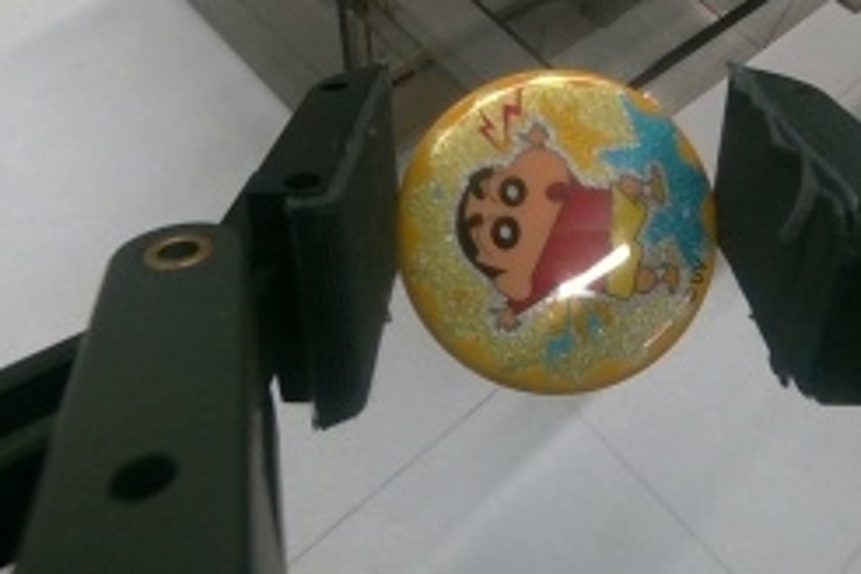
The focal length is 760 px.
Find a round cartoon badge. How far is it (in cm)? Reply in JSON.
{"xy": [554, 197], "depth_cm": 9.4}
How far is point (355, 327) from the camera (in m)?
0.08
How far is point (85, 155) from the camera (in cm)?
23.9
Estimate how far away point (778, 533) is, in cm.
19.6
